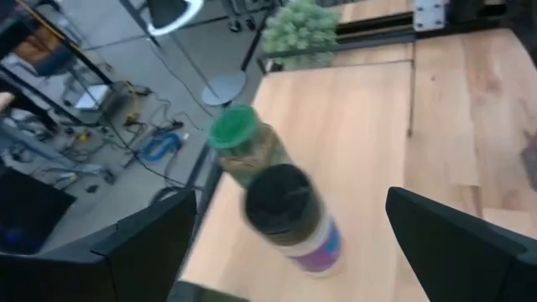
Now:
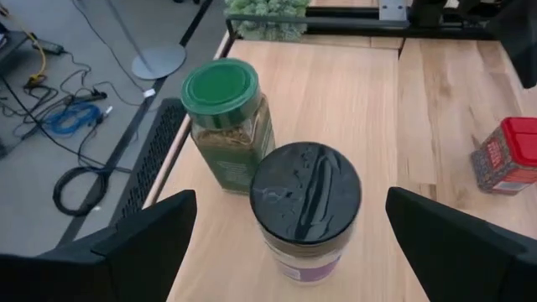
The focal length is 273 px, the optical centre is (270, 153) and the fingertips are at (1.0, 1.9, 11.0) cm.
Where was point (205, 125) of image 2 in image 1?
[226, 155]
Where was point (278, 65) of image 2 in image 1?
[301, 93]
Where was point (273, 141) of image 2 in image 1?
[287, 160]
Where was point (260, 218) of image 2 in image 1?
[253, 221]
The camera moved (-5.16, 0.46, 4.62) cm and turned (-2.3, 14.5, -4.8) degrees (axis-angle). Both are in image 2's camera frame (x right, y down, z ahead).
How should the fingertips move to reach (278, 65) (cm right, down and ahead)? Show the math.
Same point in image 1: (301, 93)
Lens distortion: small
Without the rotation = (301, 93) rotated by (2.3, -14.5, 4.8) degrees = (237, 81)
Shift in x = 237 − 278 = -41 px
Pixels from centre = 237 − 270 = -33 px
Depth = (focal length × move right − pixels from centre × move ahead) / shift = (273 × (-5.16) − (-33) × 4.62) / (-41) = (-1408.68 − (-152.46)) / (-41) = -1256.22 / (-41) = 30.6 cm
Right of the camera = (x − centre x) × depth / focal length = (278 − 270) × 30.6 / 273 = 0.9 cm
Down from the camera = (y − centre y) × depth / focal length = (65 − 153) × 30.6 / 273 = -9.9 cm
Offset = (right, down, depth) − fingertips = (0.9, -9.9, 30.6) − (1.0, 1.9, 11.0) = (-0.1, -11.8, 19.6) cm
Between the fingers? no
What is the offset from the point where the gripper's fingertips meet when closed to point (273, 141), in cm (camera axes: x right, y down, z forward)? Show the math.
Same point in image 1: (287, 160)
Lens distortion: small
Without the rotation = (287, 160) rotated by (2.3, -14.5, 4.8) degrees = (217, 147)
Shift in x = 217 − 273 = -56 px
Pixels from centre = 217 − 270 = -53 px
Depth = (focal length × move right − pixels from centre × move ahead) / shift = (273 × (-5.16) − (-53) × 4.62) / (-56) = (-1408.68 − (-244.86)) / (-56) = -1163.82 / (-56) = 20.8 cm
Right of the camera = (x − centre x) × depth / focal length = (273 − 270) × 20.8 / 273 = 0.2 cm
Down from the camera = (y − centre y) × depth / focal length = (141 − 153) × 20.8 / 273 = -0.9 cm
Offset = (right, down, depth) − fingertips = (0.2, -0.9, 20.8) − (1.0, 1.9, 11.0) = (-0.8, -2.8, 9.8) cm
Between the fingers? no
